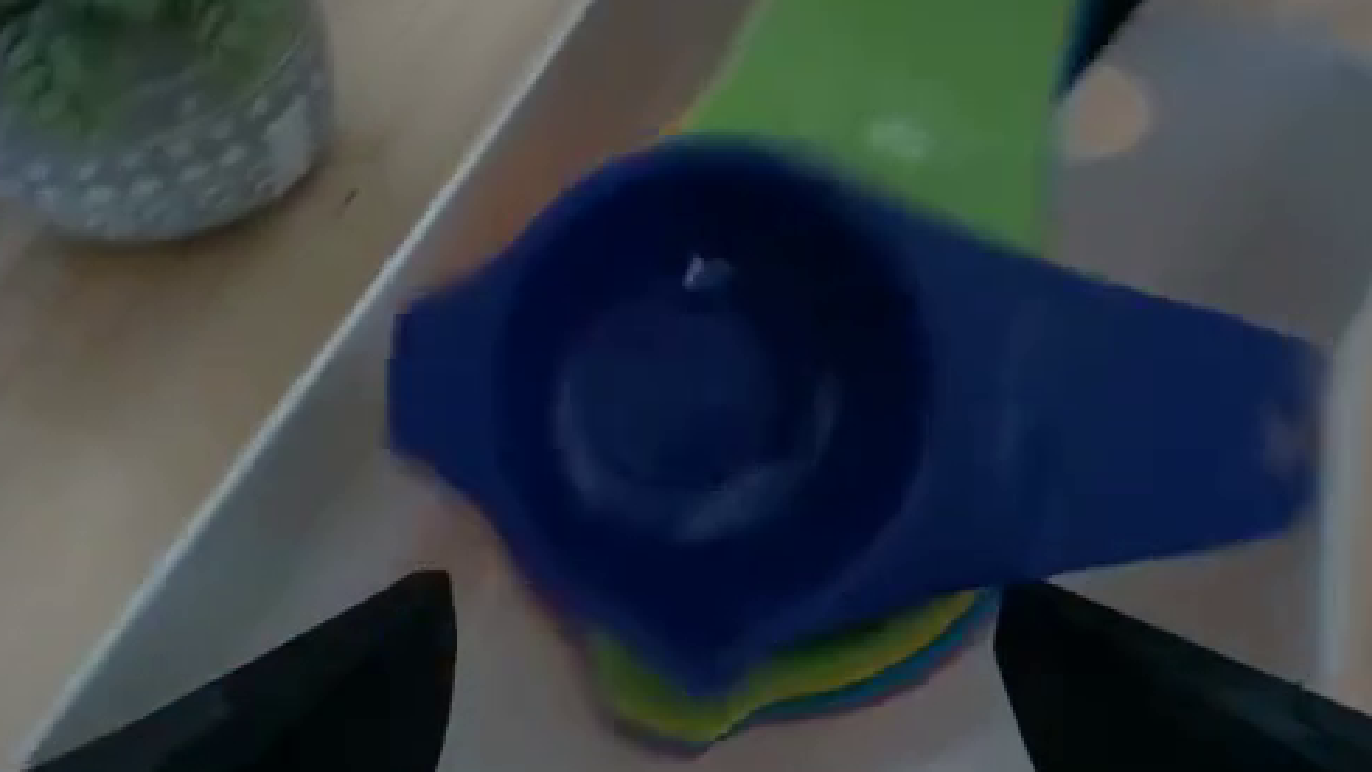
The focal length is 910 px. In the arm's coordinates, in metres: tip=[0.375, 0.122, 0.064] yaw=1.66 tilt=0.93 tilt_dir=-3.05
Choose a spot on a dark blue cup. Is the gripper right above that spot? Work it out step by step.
Dark blue cup: pixel (702, 416)
Going straight down, the gripper lands at: (726, 769)
Error right in the picture: about -0.005 m
Error up in the picture: about 0.026 m
Picture right, in the arm's axes = (cos(yaw), sin(yaw)) = (cos(1.66), sin(1.66)) = (-0.089, 0.996)
Picture up, in the arm's axes = (-sin(yaw), cos(yaw)) = (-0.996, -0.089)
Move = error right * picture right + error up * picture up = -0.005 * (-0.089, 0.996) + 0.026 * (-0.996, -0.089) = (-0.025, -0.007) m
Target = tip + move = (0.375, 0.122) + (-0.025, -0.007) = (0.350, 0.115) m
Length of the move = sqrt((-0.025)^2 + (-0.007)^2) = 0.026 m
Lined up (within 0.02 m)? 0.026 >= 0.02, so no
